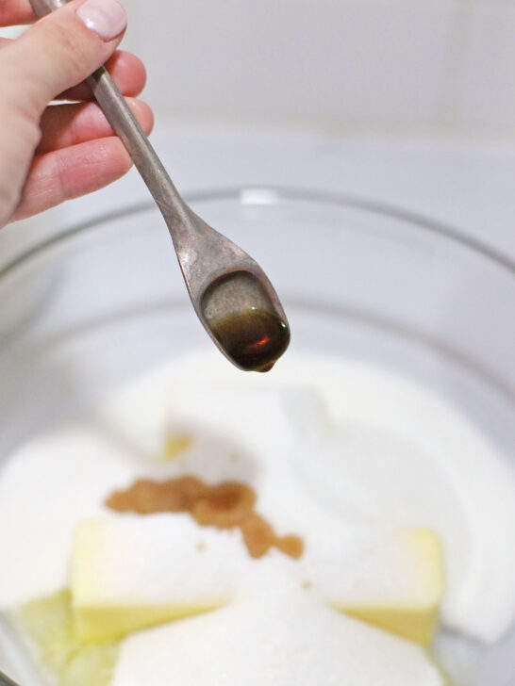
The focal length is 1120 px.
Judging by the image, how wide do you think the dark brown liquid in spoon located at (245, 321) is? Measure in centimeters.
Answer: The dark brown liquid in spoon located at (245, 321): about 1.9 cm.
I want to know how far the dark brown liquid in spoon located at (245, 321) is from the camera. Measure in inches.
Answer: About 12.9 in.
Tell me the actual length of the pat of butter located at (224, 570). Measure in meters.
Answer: It comes to about 0.115 m.
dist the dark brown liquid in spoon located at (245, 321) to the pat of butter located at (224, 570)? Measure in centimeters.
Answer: It comes to 8.1 cm.
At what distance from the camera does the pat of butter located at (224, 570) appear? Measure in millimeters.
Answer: Roughly 351 mm from the viewpoint.
